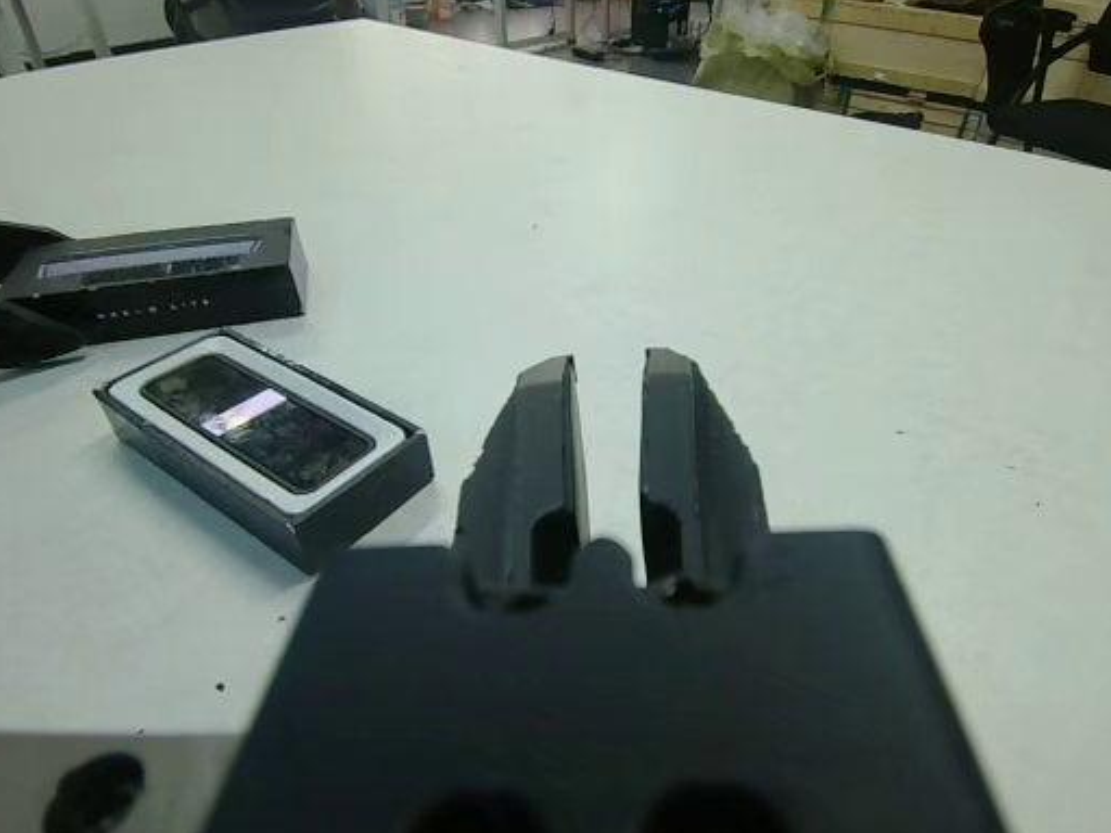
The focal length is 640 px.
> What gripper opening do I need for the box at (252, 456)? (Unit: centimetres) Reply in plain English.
To fit around the box at (252, 456), the fingers should spread 5.2 cm.
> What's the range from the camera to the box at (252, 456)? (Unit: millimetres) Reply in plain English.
Measured from the camera, the box at (252, 456) is 193 mm away.
